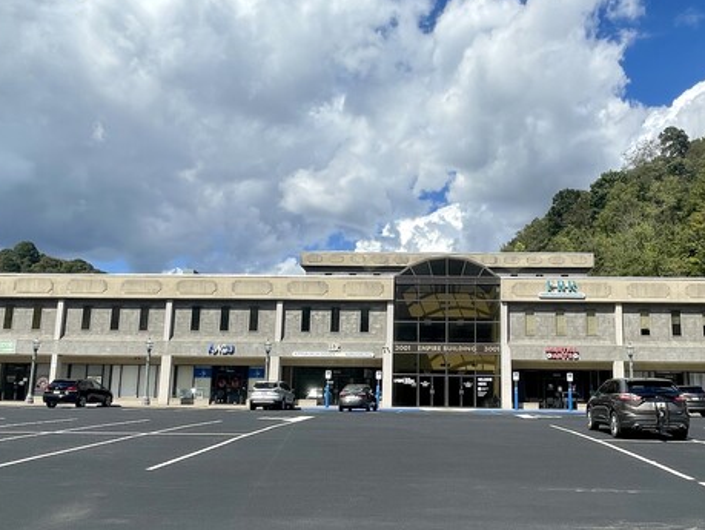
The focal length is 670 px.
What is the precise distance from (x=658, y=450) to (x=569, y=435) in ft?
15.6

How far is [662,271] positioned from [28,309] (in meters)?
54.7

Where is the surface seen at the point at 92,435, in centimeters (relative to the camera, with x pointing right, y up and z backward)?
(-669, -447, -1793)

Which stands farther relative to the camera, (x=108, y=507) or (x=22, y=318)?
(x=22, y=318)

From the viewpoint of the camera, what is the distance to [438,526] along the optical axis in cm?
717

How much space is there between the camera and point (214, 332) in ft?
163

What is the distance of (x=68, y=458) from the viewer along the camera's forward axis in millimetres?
12875

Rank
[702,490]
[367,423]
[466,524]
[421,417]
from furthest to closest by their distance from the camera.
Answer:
[421,417] → [367,423] → [702,490] → [466,524]

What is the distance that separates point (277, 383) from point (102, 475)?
28.3 meters

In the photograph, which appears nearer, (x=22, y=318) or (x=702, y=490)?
(x=702, y=490)

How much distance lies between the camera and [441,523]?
7321 millimetres

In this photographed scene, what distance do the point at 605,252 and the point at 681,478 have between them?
224 feet

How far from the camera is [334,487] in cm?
968

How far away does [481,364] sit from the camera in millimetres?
47541

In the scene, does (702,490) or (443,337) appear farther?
(443,337)

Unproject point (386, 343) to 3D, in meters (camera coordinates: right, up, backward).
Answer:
(2.53, -5.71, -48.18)

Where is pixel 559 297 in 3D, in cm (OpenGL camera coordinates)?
(1486, -235, -4690)

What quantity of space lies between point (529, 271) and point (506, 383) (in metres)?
22.0

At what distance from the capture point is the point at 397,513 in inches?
309

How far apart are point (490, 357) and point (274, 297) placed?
53.2ft

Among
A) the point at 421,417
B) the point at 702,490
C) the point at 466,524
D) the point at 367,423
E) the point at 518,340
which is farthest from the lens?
the point at 518,340

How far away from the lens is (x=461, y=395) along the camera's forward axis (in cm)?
4756

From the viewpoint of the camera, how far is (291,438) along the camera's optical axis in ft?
57.3
